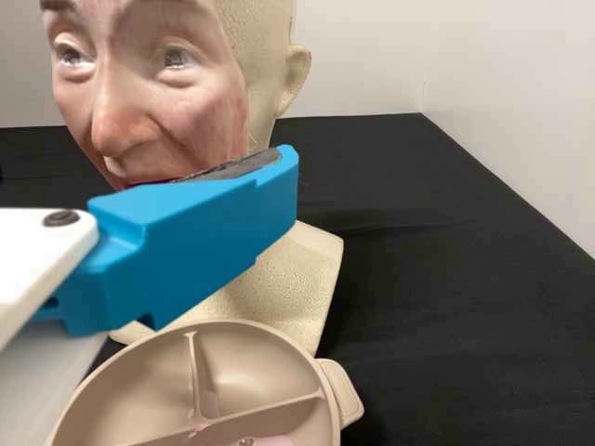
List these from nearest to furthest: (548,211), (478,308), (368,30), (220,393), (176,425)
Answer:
(176,425), (220,393), (478,308), (548,211), (368,30)

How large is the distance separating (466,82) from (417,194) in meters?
0.274

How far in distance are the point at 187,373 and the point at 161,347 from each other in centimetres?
2.8

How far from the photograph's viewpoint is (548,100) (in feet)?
1.681

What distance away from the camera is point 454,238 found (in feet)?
1.603

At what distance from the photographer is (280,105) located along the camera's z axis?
11.52 inches

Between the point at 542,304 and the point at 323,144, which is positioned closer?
the point at 542,304

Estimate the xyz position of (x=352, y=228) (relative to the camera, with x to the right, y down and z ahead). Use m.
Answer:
(0.064, 0.014, 0.514)

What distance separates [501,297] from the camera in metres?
0.400

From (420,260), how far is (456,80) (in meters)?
0.455

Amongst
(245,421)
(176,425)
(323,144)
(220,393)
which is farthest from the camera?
(323,144)

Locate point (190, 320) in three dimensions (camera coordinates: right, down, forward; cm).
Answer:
(-9.3, 8.4, 32.7)

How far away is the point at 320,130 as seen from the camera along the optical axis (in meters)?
0.839

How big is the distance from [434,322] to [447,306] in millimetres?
28

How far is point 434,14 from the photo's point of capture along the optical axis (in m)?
0.825

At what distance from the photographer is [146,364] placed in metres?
0.296

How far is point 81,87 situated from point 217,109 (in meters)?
0.070

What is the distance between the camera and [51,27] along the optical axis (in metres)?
0.201

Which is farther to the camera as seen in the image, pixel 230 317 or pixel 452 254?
pixel 452 254

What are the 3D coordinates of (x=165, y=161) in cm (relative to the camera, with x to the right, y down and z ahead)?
(-7.6, -3.1, 21.9)

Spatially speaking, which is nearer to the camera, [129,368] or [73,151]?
[129,368]

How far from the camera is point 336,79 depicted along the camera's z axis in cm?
89.7

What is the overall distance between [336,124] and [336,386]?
2.229 ft
